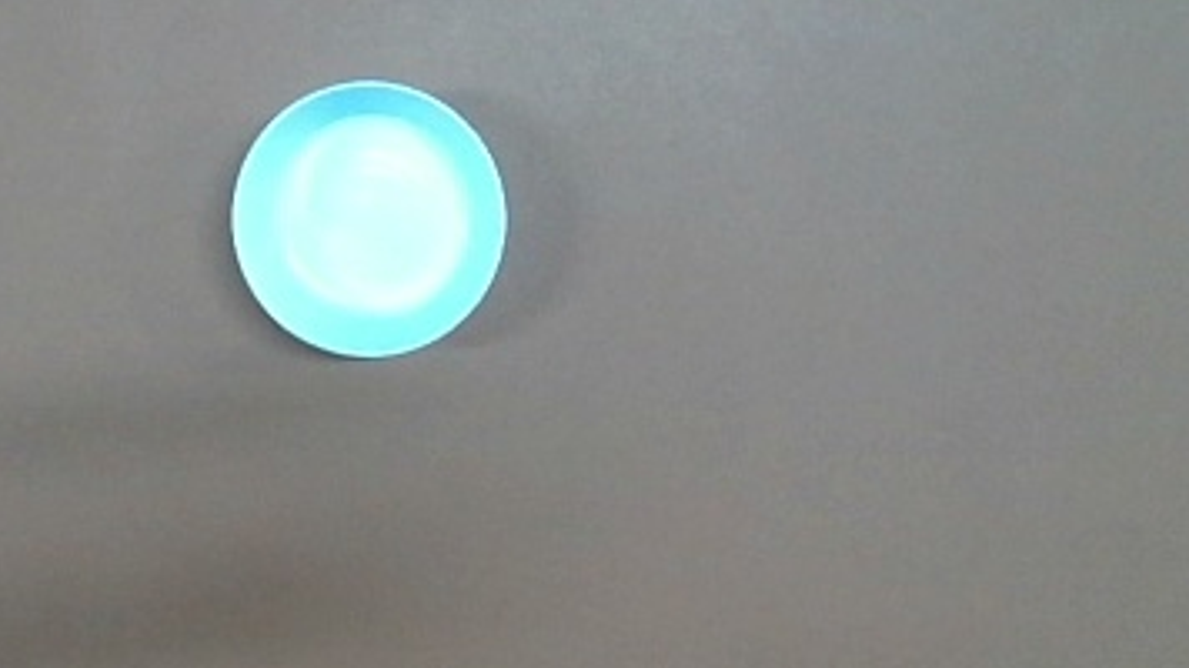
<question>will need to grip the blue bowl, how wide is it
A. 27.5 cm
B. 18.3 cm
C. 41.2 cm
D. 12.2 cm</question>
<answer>D. 12.2 cm</answer>
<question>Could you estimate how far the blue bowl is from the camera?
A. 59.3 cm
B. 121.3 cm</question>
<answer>A. 59.3 cm</answer>
